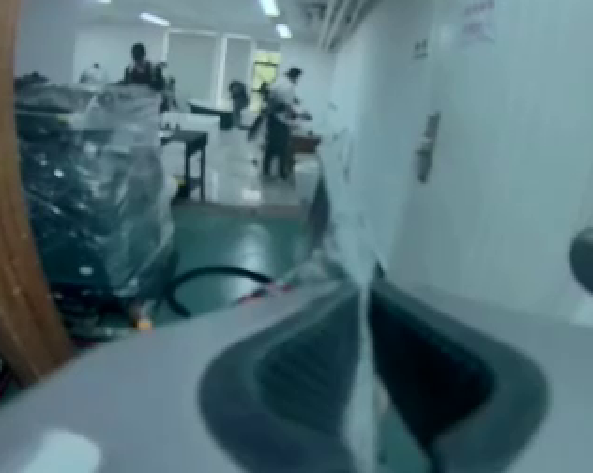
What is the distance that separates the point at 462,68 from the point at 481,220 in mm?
592

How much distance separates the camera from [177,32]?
12.100ft

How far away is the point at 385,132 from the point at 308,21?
2.718 m

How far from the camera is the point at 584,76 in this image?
34.0cm

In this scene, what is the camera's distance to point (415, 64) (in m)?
1.263

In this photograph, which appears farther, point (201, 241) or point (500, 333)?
point (201, 241)

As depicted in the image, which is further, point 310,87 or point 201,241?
point 310,87

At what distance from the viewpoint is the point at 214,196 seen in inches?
120.49

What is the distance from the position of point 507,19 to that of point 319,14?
357.8cm

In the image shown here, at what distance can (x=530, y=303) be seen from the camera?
0.595 metres

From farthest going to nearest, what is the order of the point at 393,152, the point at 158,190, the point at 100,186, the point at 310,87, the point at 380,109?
the point at 310,87 > the point at 380,109 > the point at 393,152 > the point at 158,190 > the point at 100,186

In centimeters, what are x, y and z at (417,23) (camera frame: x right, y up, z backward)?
(66.9, 120.1, -119.9)

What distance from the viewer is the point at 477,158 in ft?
2.592

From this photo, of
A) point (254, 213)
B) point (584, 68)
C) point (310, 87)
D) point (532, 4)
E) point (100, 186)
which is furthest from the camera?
point (310, 87)

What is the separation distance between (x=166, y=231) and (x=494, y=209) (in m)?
1.524

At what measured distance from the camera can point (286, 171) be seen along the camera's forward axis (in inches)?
156.91

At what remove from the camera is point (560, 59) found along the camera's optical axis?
39.0 cm

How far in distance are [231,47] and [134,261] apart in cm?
391.2

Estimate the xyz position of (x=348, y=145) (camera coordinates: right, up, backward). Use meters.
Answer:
(0.626, 1.117, -3.354)

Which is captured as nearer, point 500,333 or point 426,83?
point 500,333

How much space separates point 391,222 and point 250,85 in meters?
3.478

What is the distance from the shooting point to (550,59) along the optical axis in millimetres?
418

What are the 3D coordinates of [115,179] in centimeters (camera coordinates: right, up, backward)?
(-69.0, 17.4, -101.7)
